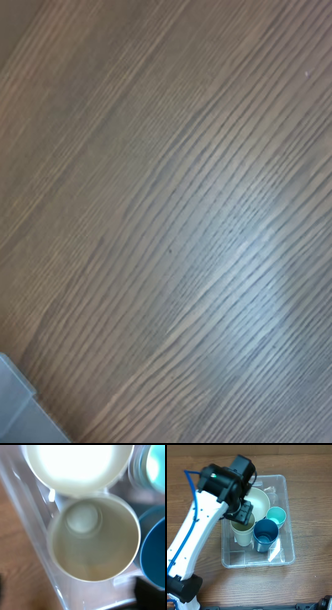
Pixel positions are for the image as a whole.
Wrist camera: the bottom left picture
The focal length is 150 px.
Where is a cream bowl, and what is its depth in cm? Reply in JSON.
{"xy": [77, 468], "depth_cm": 28.7}
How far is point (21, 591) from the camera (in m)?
0.40
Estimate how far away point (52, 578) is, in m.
0.39
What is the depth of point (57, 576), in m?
0.39
